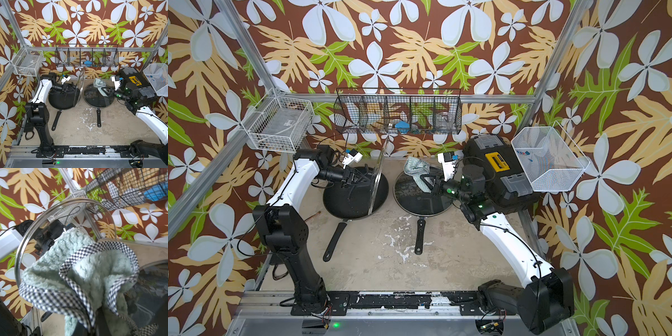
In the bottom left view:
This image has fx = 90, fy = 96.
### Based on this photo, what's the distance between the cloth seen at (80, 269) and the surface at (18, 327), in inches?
Approx. 20.6 in

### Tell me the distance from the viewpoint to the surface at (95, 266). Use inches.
Approx. 3.3 in

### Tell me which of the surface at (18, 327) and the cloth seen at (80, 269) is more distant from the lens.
The surface at (18, 327)

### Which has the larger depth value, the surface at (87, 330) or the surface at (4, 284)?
The surface at (4, 284)

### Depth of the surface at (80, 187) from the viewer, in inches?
Approx. 26.7 in

